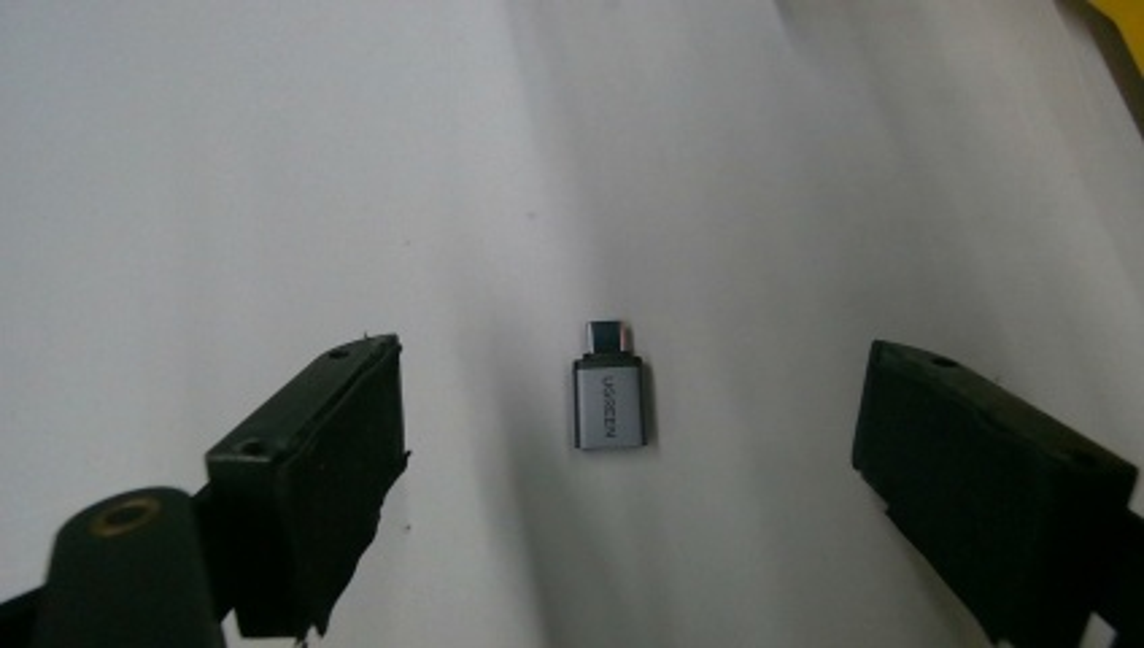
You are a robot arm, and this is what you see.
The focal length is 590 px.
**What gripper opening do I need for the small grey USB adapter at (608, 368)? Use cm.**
1.3 cm

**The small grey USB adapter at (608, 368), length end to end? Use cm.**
2.6 cm

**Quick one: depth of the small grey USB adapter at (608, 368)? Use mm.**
122 mm

